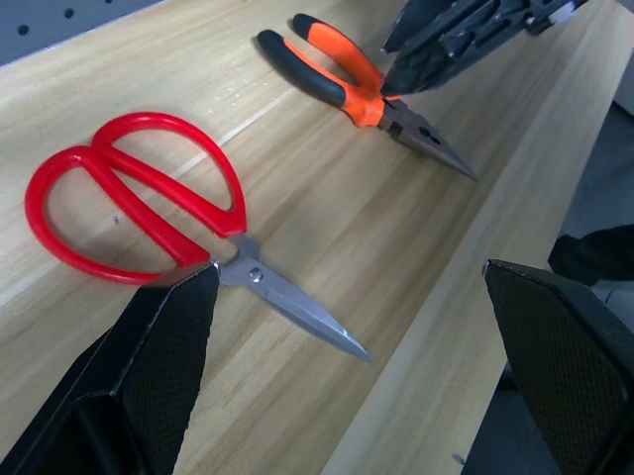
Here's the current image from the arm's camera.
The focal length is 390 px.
Give the depth of the spot at pixel column 211, row 318 relative to the camera. Use centimetres. -> 9.8 cm
Please determine how far apart the spot at pixel column 174, row 32 and the spot at pixel column 373, row 222 are. Use centimetres. -> 16.7 cm
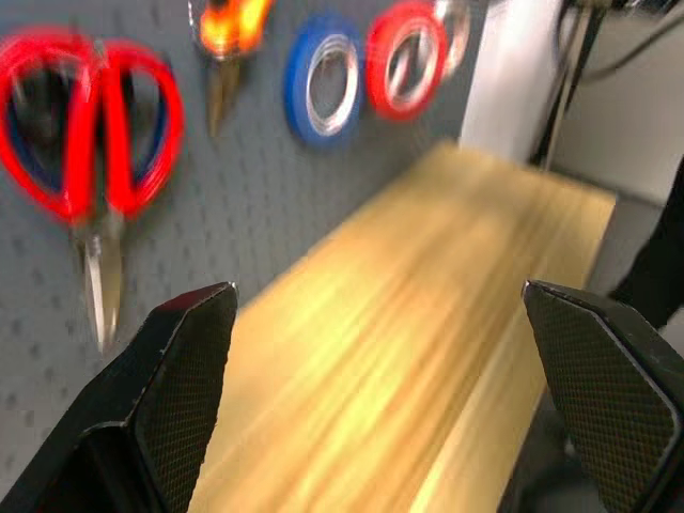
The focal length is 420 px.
Give the depth of the spot at pixel column 408, row 387 relative to the camera. Use centimetres. -> 37.3 cm
Please determine how far apart the spot at pixel column 288, row 82 and the spot at pixel column 185, row 235 are. Use centimetres. -> 14.4 cm
